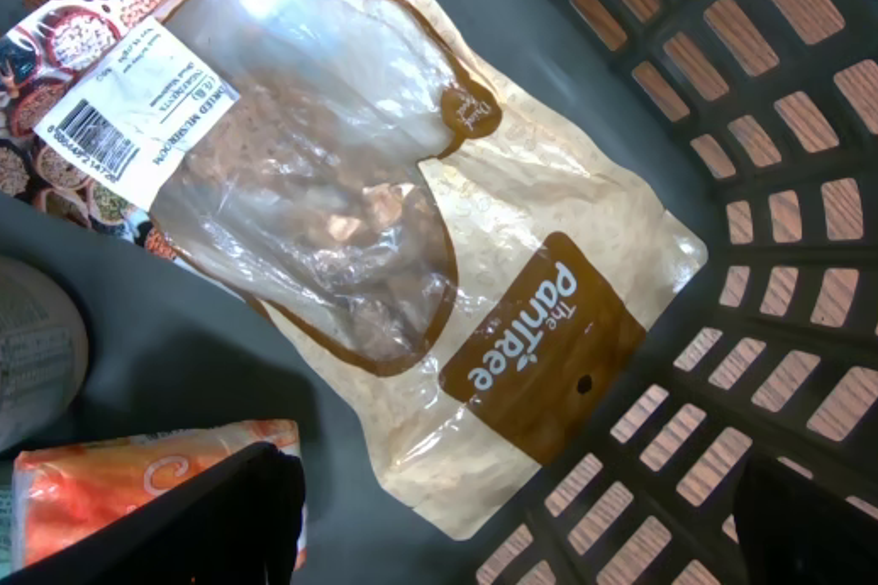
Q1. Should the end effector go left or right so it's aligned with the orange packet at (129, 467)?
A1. left

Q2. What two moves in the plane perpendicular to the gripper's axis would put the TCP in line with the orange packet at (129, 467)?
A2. 4.3 in left, 1.8 in down

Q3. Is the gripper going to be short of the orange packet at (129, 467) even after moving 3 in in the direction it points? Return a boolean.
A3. false

